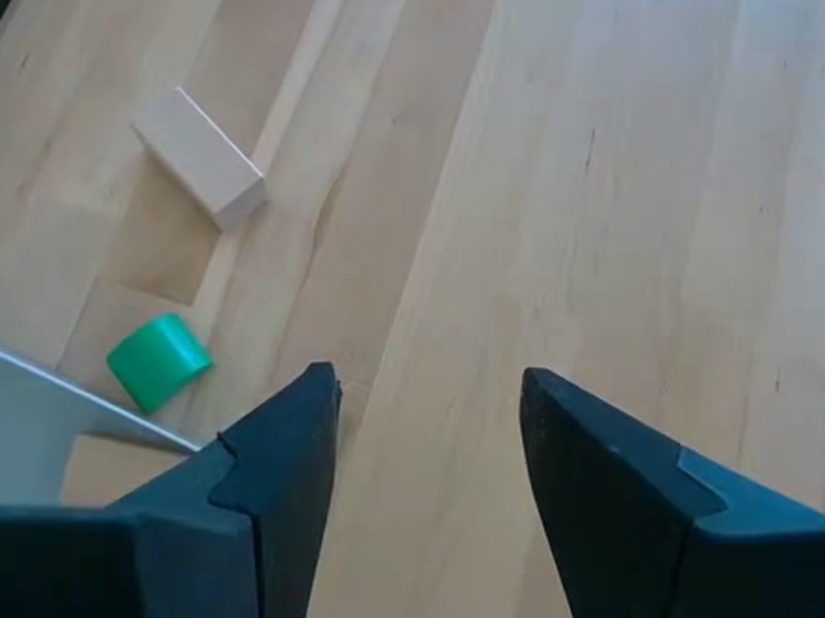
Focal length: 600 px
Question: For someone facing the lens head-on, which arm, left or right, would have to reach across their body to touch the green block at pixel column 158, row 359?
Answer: left

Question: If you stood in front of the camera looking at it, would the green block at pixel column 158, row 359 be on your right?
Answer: yes

